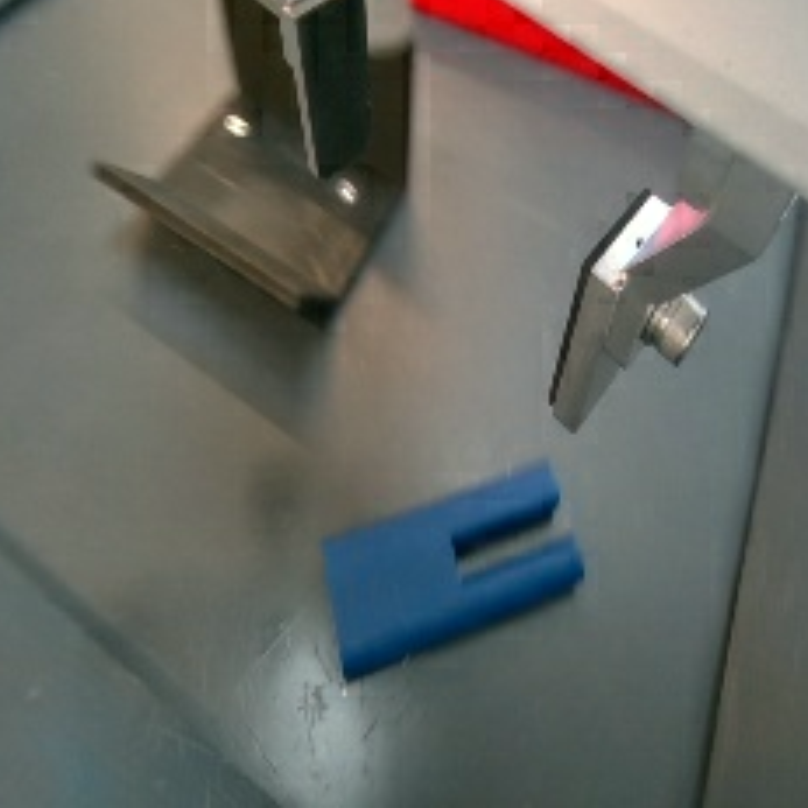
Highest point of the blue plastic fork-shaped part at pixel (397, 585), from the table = 0.6 inches
